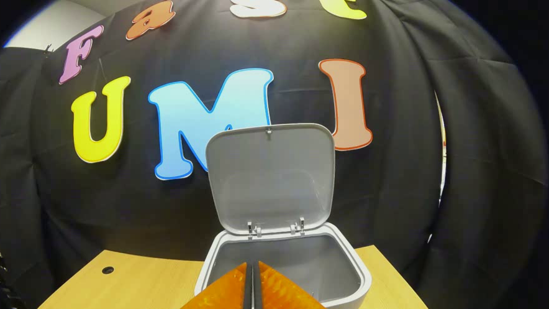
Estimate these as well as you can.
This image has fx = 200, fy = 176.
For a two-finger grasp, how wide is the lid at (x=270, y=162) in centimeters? 19.6 centimetres
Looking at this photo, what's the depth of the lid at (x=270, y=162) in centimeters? 29.3 centimetres
